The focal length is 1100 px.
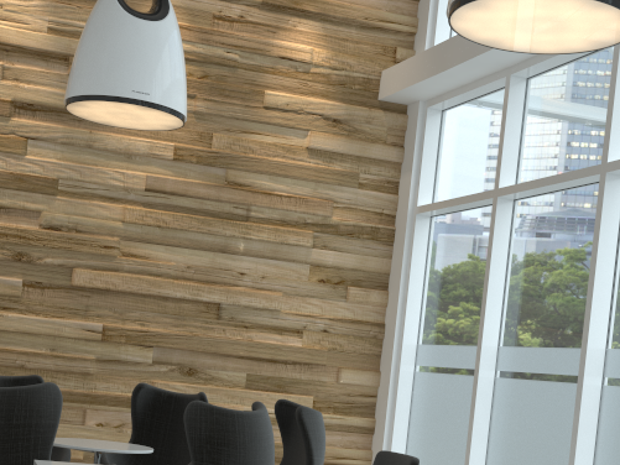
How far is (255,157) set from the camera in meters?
11.3

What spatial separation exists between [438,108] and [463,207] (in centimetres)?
132

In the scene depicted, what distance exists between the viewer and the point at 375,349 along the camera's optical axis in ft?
37.6

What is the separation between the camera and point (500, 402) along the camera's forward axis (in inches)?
380

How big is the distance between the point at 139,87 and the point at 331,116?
4.06 metres

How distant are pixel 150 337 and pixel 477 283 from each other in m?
3.23

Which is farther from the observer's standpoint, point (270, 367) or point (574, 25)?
point (270, 367)

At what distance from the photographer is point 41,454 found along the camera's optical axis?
250 inches

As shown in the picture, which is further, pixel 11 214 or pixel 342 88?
pixel 342 88

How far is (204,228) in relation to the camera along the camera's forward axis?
1108 cm

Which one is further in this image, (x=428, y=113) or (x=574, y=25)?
(x=428, y=113)

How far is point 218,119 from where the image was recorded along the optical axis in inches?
444

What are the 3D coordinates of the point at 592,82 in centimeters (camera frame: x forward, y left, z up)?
(919, -228, 120)

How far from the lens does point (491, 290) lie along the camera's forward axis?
32.4 ft

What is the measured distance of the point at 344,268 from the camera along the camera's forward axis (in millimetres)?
11472

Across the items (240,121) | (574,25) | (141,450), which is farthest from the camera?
(240,121)

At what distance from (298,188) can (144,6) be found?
7.62ft

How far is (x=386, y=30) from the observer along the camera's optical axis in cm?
1184

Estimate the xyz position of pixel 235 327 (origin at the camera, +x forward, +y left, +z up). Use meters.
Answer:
(11.10, 0.75, -0.95)

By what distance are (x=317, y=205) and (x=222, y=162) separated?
3.50ft

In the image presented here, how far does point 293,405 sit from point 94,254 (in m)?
3.21

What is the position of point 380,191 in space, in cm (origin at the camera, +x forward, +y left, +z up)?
(1166, -73, 42)

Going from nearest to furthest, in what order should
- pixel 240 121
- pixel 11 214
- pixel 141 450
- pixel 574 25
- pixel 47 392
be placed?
pixel 574 25
pixel 47 392
pixel 141 450
pixel 11 214
pixel 240 121
